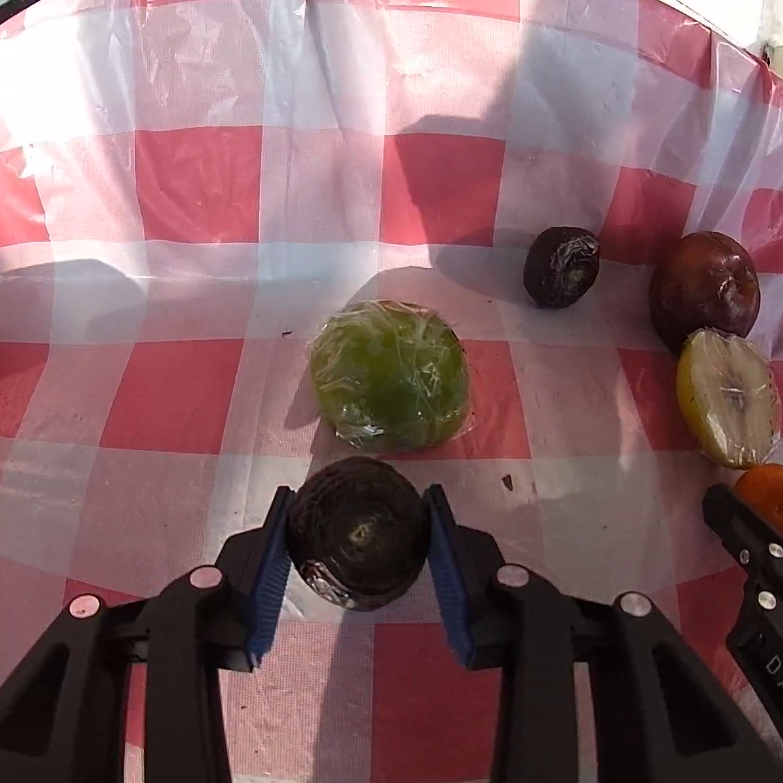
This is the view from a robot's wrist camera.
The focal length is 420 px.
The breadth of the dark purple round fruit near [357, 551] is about 4 centimeters.
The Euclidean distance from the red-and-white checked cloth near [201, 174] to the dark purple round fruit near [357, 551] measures 14 centimeters.
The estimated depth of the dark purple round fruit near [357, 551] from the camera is 10 centimeters.
